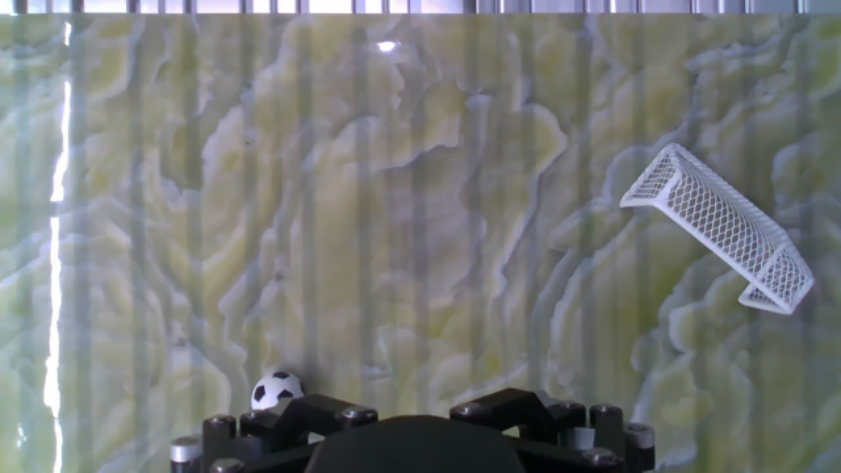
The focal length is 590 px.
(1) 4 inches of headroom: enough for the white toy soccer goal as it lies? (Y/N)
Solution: Y
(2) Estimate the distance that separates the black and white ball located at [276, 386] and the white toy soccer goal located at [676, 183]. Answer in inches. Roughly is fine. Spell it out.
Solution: eleven inches
